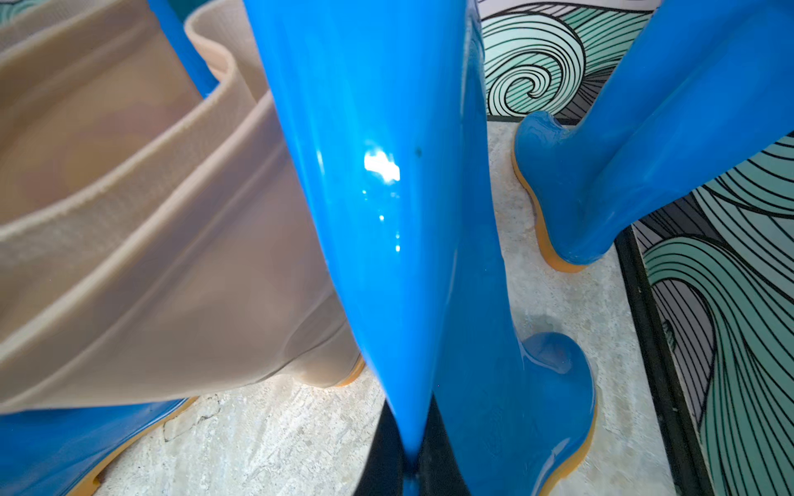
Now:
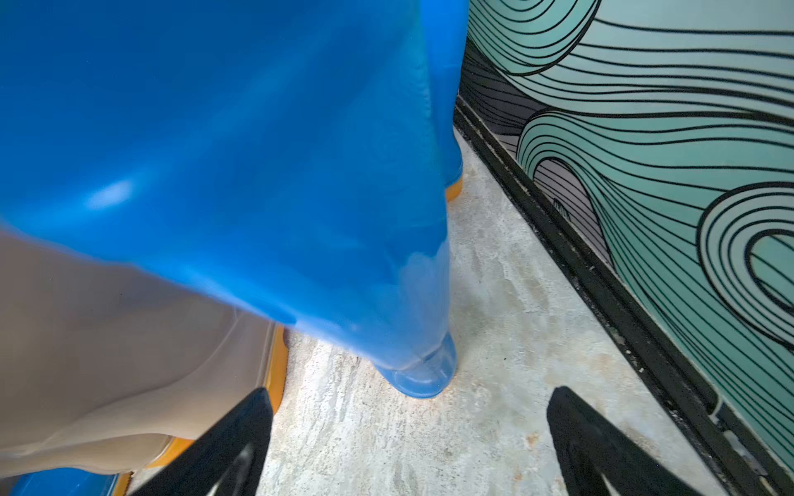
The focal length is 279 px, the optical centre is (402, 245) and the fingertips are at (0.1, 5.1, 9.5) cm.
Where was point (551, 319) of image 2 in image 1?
[627, 450]
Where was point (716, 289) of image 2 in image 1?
out of view
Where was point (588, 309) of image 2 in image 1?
[667, 463]
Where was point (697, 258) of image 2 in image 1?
out of view
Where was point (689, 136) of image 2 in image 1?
out of view
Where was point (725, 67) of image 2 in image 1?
out of view
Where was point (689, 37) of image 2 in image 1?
out of view
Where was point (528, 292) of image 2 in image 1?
[614, 411]
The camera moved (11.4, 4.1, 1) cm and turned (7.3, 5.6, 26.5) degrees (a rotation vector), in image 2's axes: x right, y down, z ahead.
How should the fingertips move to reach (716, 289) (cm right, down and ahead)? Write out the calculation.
Same point in image 1: out of view, so can't triangulate
Depth ≈ 21.4 cm
Right of the camera ≈ 24.2 cm
Down from the camera ≈ 3.2 cm
From the fingertips = (right, down, depth) − fingertips = (24.2, 3.2, 21.4) − (0.1, 5.1, 9.5) = (24.1, -1.9, 11.9) cm
Between the fingers? no
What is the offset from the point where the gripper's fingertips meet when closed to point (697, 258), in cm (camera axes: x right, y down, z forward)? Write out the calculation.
Same point in image 1: out of view, so can't triangulate
Depth ≈ 21.9 cm
Right of the camera = (x − centre x) × depth / focal length = (697 − 402) × 21.9 / 279 = 23.2 cm
Down from the camera = (y − centre y) × depth / focal length = (258 − 245) × 21.9 / 279 = 1.0 cm
From the fingertips = (right, down, depth) − fingertips = (23.2, 1.0, 21.9) − (0.1, 5.1, 9.5) = (23.1, -4.1, 12.4) cm
Between the fingers? no
